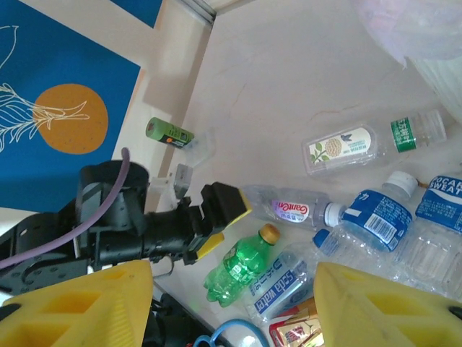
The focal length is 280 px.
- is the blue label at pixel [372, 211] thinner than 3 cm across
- no
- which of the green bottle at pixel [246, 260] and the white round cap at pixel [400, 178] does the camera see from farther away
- Of the pair the green bottle at pixel [246, 260] and the white round cap at pixel [400, 178], the one farther out is the green bottle.
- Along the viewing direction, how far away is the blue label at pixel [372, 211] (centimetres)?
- The camera is separated from the blue label at pixel [372, 211] by 30.6 cm.
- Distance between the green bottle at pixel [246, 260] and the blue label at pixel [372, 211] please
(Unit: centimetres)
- The direct distance between the green bottle at pixel [246, 260] and the blue label at pixel [372, 211] works out to 20.0 cm.
